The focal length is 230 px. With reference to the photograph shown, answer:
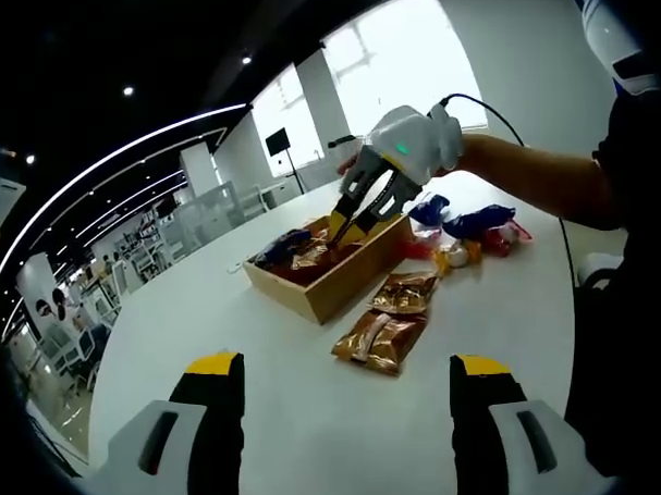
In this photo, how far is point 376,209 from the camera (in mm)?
257

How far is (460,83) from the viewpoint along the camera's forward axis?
1548 millimetres

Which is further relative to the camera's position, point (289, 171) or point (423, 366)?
point (289, 171)

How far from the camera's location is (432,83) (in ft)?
5.72

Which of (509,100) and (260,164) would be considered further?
(260,164)

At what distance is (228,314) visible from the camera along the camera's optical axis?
322 mm

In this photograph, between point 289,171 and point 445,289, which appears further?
point 289,171

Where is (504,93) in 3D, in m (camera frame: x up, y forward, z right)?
(1.446, 1.256, 1.566)

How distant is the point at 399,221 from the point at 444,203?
0.16m

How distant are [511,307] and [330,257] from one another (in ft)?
0.71

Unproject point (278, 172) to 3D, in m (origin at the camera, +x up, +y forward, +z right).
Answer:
(1.469, 4.234, -1.034)

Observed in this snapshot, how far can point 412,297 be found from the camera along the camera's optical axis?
0.21 m

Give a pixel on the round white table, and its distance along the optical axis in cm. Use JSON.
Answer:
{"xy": [288, 400], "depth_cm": 15.9}

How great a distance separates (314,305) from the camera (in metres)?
0.23

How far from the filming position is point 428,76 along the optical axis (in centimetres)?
172.6

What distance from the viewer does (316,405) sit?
0.489 ft

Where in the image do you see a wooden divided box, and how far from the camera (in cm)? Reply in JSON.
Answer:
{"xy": [347, 279], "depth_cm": 25.9}

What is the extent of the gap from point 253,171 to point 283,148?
1859 millimetres

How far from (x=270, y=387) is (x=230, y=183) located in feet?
4.45
